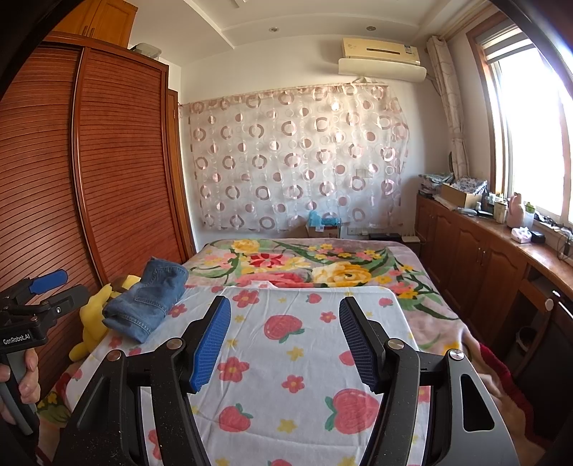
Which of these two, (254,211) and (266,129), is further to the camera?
(254,211)

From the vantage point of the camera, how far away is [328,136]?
186.1 cm

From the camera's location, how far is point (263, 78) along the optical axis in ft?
5.716

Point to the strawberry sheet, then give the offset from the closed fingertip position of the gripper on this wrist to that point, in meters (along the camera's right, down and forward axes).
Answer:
(287, 344), offset (0.006, 0.139, 0.242)

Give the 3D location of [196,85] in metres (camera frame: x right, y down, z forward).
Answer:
(-0.941, -1.757, 1.827)

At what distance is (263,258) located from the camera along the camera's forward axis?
136.3 cm

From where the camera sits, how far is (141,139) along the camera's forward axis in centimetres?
96.7

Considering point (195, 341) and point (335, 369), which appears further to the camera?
point (335, 369)

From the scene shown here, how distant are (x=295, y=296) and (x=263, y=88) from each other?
6.913 feet

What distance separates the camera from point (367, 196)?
78.42 inches

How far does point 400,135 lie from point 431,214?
80.2 cm

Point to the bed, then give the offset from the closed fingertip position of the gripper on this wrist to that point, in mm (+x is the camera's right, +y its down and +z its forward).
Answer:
(308, 323), offset (49, 116, 292)

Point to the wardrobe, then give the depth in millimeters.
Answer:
[118, 161], 826 millimeters

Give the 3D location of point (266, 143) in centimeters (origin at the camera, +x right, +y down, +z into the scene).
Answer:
(-15.8, -97.8, 196.8)

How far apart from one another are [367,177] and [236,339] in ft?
6.427

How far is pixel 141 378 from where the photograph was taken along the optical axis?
63 mm

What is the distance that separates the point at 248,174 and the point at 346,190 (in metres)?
0.967

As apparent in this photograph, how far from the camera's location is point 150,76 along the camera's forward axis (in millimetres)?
892

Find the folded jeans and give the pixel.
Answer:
[150,298]

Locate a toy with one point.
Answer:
[91,319]

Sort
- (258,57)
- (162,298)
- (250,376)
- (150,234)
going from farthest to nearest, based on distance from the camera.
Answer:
(258,57), (150,234), (162,298), (250,376)

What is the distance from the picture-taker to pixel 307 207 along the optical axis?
7.018 ft
